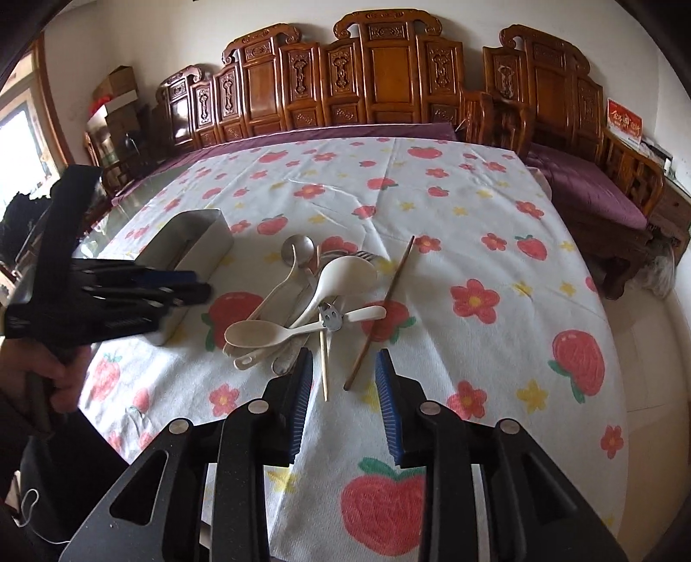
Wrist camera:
1. The rectangular metal utensil box near (203, 237): less than 60 cm from camera? Yes or no?
Yes.
2. Point (347, 382): less than 10 cm from camera? Yes or no?
No.
3. The strawberry-print tablecloth near (475, 241): less than 80 cm from camera? Yes or no?
Yes.
